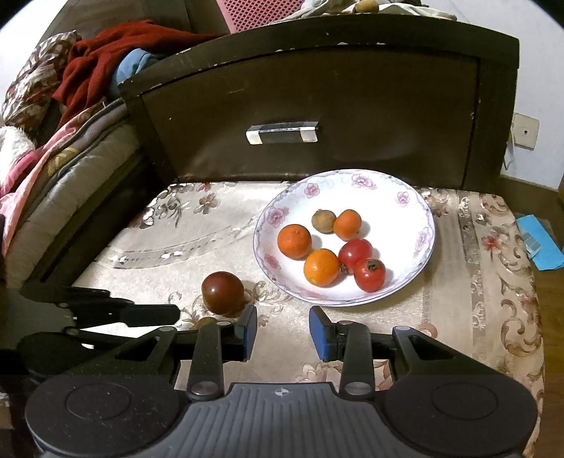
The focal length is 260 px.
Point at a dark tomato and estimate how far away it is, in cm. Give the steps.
Position in the image: (369, 271)
Endpoints: (369, 258), (369, 292)
Size in the image = 292 − 258 = 34 px
Real size ≈ 2.8 cm
Depth = focal length × real size ÷ size in the image = 260 × 2.8 ÷ 34 = 21.4 cm
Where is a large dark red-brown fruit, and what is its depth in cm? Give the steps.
Position in the image: (222, 288)
Endpoints: (202, 297), (244, 290)
Size in the image = √((244 − 202)² + (297 − 290)²) = 43 px
Real size ≈ 4.1 cm
Depth = focal length × real size ÷ size in the image = 260 × 4.1 ÷ 43 = 24.8 cm
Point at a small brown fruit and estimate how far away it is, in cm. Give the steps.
Position in the image: (324, 218)
Endpoints: (320, 231), (326, 210)
Size in the image = √((326 − 320)² + (231 − 210)²) = 22 px
Real size ≈ 2.4 cm
Depth = focal length × real size ÷ size in the image = 260 × 2.4 ÷ 22 = 28.4 cm
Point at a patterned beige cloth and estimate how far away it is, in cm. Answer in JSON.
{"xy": [472, 298], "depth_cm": 19.2}
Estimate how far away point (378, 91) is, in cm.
22.6
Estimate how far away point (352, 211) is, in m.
0.257
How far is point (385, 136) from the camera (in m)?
0.263
